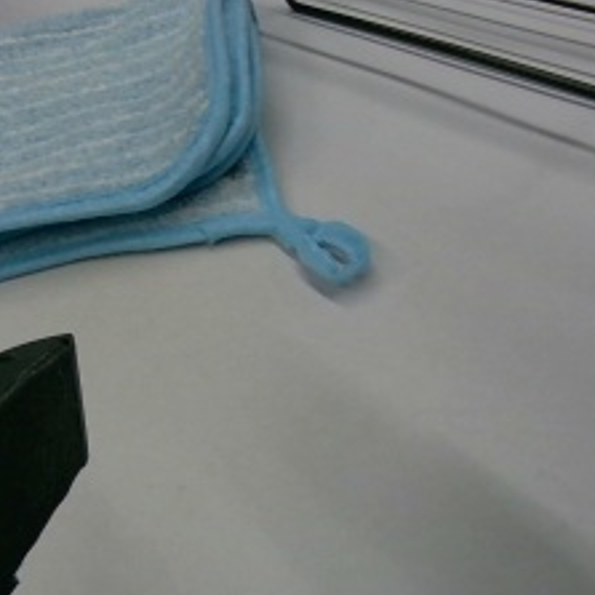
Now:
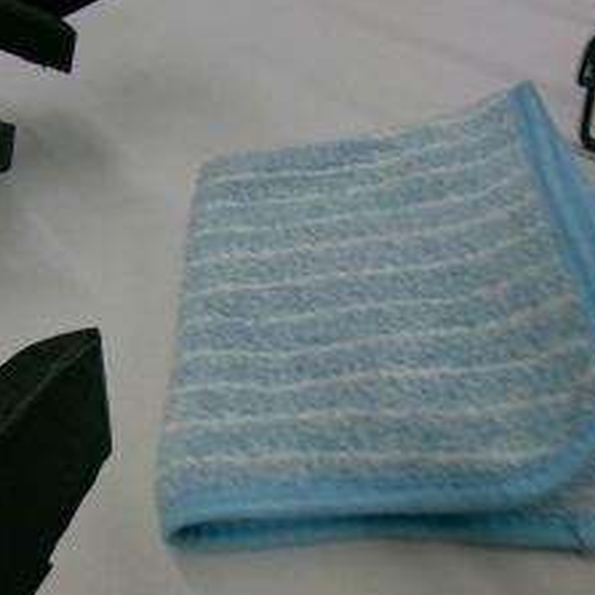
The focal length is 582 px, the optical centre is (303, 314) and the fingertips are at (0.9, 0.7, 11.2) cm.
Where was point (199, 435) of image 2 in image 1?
out of view
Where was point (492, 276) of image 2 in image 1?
[168, 76]
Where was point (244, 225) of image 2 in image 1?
[2, 76]
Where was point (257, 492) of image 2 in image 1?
out of view
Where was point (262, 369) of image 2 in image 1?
out of view
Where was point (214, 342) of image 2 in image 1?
out of view
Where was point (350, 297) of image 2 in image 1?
[69, 108]
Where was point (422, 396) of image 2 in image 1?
[100, 153]
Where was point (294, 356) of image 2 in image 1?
[22, 152]
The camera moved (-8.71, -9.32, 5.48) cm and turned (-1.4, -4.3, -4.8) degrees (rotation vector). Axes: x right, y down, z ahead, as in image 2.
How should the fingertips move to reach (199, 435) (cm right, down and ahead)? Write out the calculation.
In image 1: out of view, so can't triangulate
Depth by eye ≈ 16.9 cm
Right of the camera = (x − centre x) × depth / focal length = (199 − 303) × 16.9 / 582 = -3.0 cm
Down from the camera = (y − centre y) × depth / focal length = (435 − 314) × 16.9 / 582 = 3.5 cm
From the fingertips = (right, down, depth) − fingertips = (-3.0, 3.5, 16.9) − (0.9, 0.7, 11.2) = (-3.9, 2.8, 5.7) cm
Between the fingers? no
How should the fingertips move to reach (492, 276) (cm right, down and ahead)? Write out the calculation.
In image 1: (168, 76)
Lens distortion: small
Corrected for the turn = (168, 76) rotated by (1.4, 4.3, 4.8) degrees = (233, 54)
Shift in x = 233 − 492 = -259 px
Pixels from centre = 233 − 303 = -70 px
Depth = (focal length × move right − pixels from centre × move ahead) / shift = (582 × (-8.71) − (-70) × 5.48) / (-259) = (-5069.22 − (-383.6)) / (-259) = -4685.62 / (-259) = 18.1 cm
Right of the camera = (x − centre x) × depth / focal length = (492 − 303) × 18.1 / 582 = 5.9 cm
Down from the camera = (y − centre y) × depth / focal length = (276 − 314) × 18.1 / 582 = -1.2 cm
From the fingertips = (right, down, depth) − fingertips = (5.9, -1.2, 18.1) − (0.9, 0.7, 11.2) = (5.0, -1.9, 6.9) cm
Between the fingers? no
